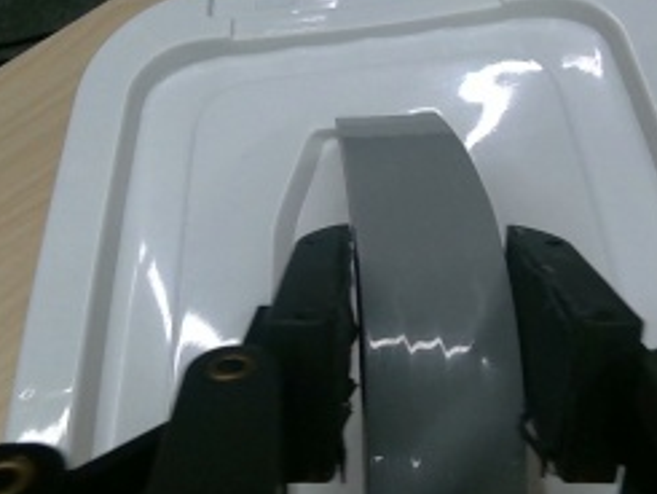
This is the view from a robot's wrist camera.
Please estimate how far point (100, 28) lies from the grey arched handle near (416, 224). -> 0.348 metres
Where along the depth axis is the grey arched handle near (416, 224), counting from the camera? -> 0.102 metres
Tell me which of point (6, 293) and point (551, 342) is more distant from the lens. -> Point (6, 293)
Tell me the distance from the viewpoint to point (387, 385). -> 0.087 metres
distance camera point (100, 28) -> 0.381 metres
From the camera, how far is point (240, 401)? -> 0.066 metres
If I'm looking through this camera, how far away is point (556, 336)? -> 0.077 metres
